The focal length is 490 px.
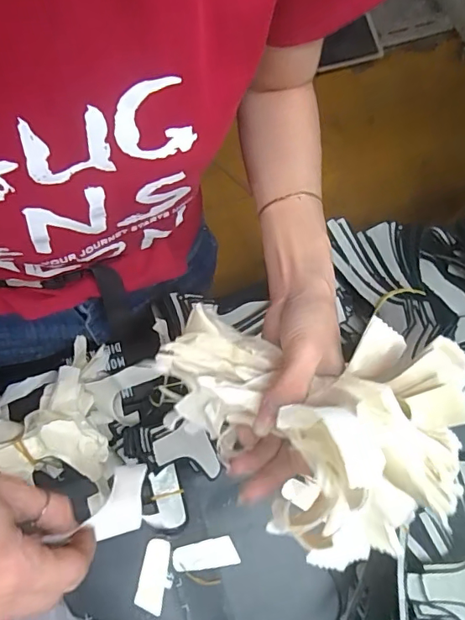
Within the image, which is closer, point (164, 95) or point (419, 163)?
point (164, 95)

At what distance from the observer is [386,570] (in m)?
0.48

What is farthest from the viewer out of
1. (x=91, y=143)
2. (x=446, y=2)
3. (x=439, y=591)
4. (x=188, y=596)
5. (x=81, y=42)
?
(x=446, y=2)

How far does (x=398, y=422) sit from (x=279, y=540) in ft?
1.15

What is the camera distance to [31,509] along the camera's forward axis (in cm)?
27.8

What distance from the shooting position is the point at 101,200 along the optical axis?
0.30 meters

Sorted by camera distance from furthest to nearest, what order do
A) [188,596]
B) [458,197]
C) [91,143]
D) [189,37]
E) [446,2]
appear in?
[446,2]
[458,197]
[188,596]
[91,143]
[189,37]

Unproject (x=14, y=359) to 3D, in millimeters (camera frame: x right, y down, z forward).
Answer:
(-265, 61, 595)

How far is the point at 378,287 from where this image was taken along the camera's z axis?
52.4 centimetres

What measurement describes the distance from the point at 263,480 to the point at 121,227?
0.635 feet

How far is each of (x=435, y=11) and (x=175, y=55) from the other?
182.8cm

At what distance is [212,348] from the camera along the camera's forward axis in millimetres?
327

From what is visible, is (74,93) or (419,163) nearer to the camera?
(74,93)

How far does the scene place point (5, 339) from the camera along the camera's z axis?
529 millimetres

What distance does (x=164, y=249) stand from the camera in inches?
19.01

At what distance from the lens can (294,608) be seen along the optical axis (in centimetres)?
51.6

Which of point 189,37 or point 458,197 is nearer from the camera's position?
point 189,37

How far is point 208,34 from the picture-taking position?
0.24m

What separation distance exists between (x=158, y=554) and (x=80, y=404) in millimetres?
181

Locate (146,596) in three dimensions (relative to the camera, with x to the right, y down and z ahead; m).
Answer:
(-0.089, 0.297, 0.507)

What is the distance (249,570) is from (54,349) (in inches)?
13.16

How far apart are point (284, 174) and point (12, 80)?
218 mm

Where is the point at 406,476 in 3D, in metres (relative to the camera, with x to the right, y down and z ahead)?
(0.089, 0.085, 0.250)
